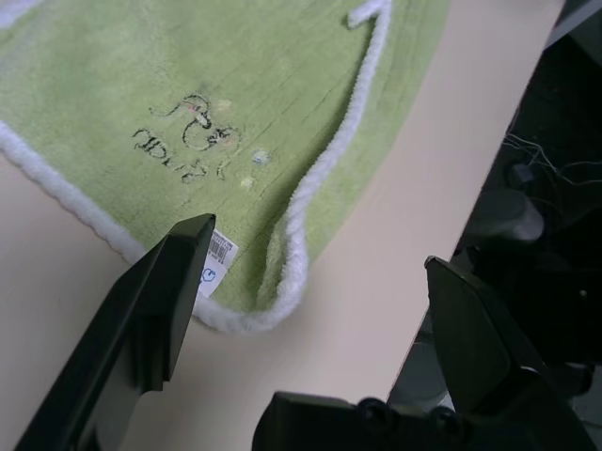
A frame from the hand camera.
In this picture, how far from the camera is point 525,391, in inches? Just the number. 3.1
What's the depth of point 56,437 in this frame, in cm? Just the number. 5.5
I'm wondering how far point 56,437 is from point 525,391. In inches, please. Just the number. 3.4
